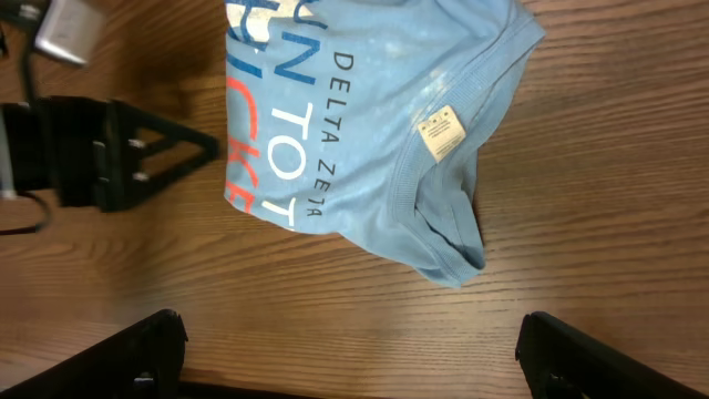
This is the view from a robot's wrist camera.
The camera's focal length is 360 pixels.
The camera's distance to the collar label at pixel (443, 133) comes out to 269 mm.
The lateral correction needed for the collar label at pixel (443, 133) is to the right.
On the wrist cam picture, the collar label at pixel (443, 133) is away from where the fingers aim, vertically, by 3 mm up.
